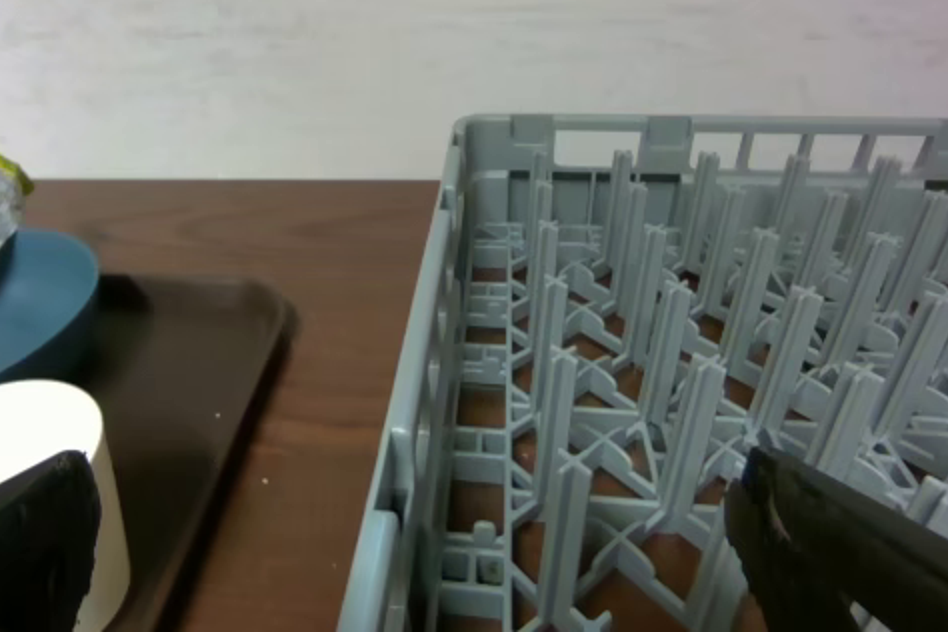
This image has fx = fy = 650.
[INFO] lateral move to align with the cup at x=21, y=421 (mm): 144 left
[INFO] distance, fingertips to the dark blue plate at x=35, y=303 (mm): 413
[INFO] the cup at x=21, y=421 z-depth (mm): 241
[INFO] forward distance from the fingertips along the gripper's pointing direction to the brown serving tray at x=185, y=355 (mm): 263
[INFO] left or right from the fingertips to the brown serving tray: left
